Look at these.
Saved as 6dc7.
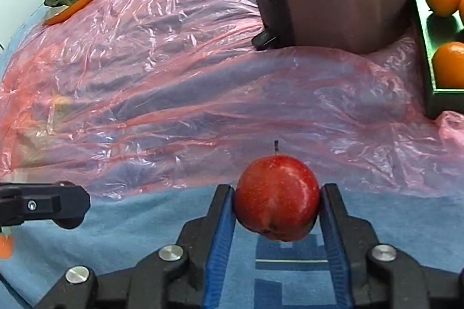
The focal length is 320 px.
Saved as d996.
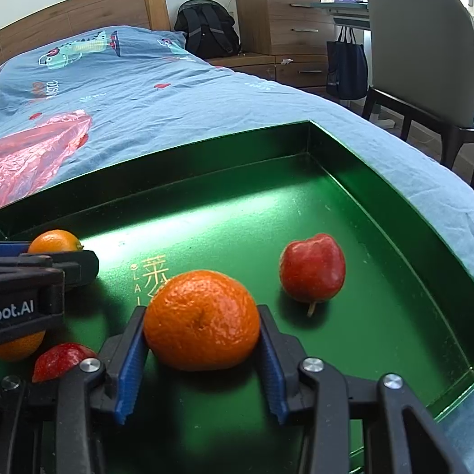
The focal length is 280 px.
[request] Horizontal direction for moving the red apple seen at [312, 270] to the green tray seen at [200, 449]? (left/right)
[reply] Left
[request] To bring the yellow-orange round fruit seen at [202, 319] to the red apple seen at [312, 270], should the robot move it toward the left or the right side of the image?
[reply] Right
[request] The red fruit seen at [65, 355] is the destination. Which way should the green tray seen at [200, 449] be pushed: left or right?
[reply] Left
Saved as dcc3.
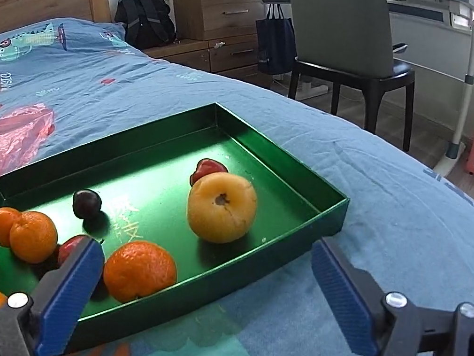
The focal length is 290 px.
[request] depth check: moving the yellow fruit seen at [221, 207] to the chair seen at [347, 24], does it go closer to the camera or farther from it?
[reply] Farther
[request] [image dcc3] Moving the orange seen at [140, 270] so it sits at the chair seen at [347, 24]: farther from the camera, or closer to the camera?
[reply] Farther
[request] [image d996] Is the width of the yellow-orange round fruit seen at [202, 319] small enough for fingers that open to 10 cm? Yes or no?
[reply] Yes
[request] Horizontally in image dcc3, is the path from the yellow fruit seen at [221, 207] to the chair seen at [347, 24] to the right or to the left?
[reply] Right
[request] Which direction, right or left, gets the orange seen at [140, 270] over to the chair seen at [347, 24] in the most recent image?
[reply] Right
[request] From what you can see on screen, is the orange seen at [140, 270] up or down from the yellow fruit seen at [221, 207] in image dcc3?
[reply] Down
